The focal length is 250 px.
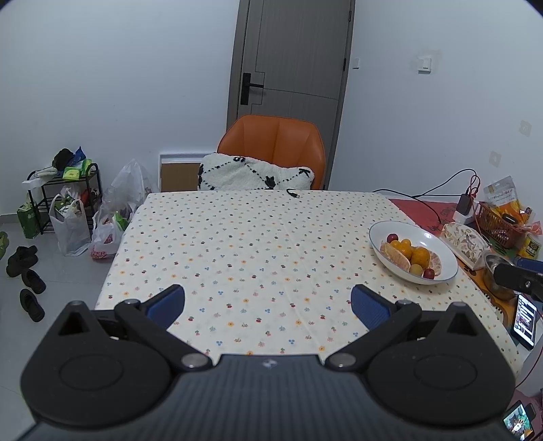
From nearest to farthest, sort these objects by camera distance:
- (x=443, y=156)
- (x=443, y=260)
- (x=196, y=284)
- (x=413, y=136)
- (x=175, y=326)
(x=175, y=326)
(x=196, y=284)
(x=443, y=260)
(x=443, y=156)
(x=413, y=136)

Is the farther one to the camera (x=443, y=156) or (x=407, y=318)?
(x=443, y=156)

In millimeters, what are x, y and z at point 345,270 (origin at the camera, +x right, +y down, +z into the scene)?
(133, 77, 422)

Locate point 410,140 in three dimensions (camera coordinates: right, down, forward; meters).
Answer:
(0.766, -0.462, 1.152)

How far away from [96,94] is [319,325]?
193.4 centimetres

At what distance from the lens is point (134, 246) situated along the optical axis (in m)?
0.409

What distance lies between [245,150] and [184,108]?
2.692 feet

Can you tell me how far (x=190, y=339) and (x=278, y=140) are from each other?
98.1 centimetres

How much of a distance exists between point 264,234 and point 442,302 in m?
0.367

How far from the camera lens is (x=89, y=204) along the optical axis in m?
1.488

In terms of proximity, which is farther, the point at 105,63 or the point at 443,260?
the point at 105,63

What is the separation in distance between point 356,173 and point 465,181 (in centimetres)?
91.1

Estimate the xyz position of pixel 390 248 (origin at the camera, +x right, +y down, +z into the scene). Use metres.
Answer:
(0.220, 0.040, 0.419)

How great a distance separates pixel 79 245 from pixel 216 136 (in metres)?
1.269

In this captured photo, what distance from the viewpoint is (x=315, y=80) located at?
5.367ft

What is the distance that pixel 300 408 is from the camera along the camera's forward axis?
4.4cm

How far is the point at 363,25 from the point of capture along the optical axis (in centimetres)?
131.2

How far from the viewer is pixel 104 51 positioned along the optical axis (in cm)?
114.3

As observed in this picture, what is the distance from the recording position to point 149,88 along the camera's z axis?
4.591 feet

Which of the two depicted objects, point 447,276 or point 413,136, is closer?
point 447,276

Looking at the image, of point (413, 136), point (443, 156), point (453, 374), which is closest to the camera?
point (453, 374)

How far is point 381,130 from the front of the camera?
4.525 ft

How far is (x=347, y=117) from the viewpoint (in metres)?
1.741
